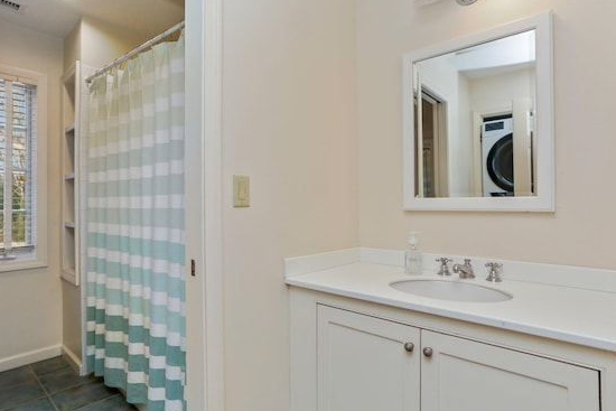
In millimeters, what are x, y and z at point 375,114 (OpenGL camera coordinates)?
(332, 444, -1730)

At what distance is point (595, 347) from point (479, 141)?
87 centimetres

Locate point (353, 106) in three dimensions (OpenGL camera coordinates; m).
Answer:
(0.23, 0.49, -1.77)

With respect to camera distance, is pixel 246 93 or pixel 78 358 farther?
pixel 78 358

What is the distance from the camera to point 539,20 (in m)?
1.28

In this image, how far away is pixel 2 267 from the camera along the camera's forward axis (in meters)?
2.29

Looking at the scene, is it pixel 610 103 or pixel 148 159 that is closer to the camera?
pixel 610 103

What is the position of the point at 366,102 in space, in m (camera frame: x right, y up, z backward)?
(0.29, 0.51, -1.76)

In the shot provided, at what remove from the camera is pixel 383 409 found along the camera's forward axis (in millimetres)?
1125

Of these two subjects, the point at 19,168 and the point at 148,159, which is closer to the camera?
the point at 148,159

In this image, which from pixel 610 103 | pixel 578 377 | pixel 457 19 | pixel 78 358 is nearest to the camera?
pixel 578 377

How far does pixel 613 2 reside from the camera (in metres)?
1.16

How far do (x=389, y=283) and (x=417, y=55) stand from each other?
1015mm

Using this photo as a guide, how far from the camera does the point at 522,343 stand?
2.90 feet

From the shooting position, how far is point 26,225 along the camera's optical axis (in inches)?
95.5

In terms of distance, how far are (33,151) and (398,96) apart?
8.08 ft

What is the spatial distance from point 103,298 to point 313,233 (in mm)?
1361

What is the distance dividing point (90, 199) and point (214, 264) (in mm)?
1451

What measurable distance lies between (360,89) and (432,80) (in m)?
0.37

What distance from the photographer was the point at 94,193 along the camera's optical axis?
2114 mm

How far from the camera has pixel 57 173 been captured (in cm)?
253

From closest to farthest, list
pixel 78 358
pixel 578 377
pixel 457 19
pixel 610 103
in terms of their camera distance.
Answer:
pixel 578 377
pixel 610 103
pixel 457 19
pixel 78 358

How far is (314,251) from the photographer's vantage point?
4.98ft
